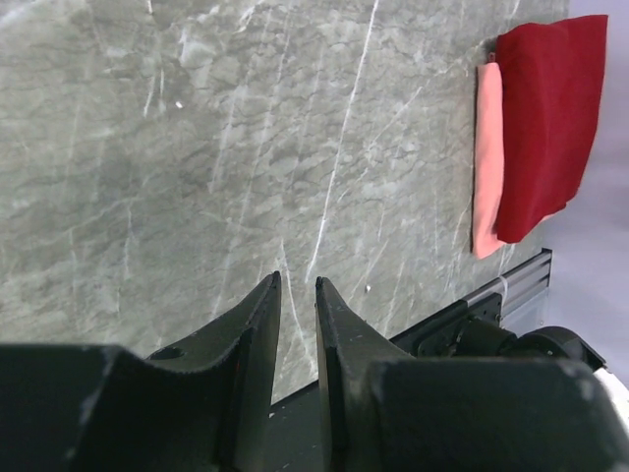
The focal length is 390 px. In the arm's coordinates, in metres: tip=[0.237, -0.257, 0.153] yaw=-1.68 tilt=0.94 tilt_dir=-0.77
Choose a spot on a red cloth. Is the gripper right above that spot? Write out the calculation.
Red cloth: at (551, 64)
Where the gripper would land: (168, 232)
Error right in the picture ≈ 0.397 m
Error up in the picture ≈ 0.156 m
Picture right, in the arm's axes = (cos(yaw), sin(yaw)) = (cos(-1.68), sin(-1.68)) = (-0.109, -0.994)
Picture up, in the arm's axes = (-sin(yaw), cos(yaw)) = (0.994, -0.109)
Move = error right × picture right + error up × picture up = 0.397 × (-0.109, -0.994) + 0.156 × (0.994, -0.109) = (0.112, -0.412) m
Target = tip + move = (0.237, -0.257) + (0.112, -0.412) = (0.349, -0.669) m
Distance to move = √(0.112² + (-0.412)²) = 0.427 m
Lined up (within 0.02 m)? 0.427 ≥ 0.02, so no
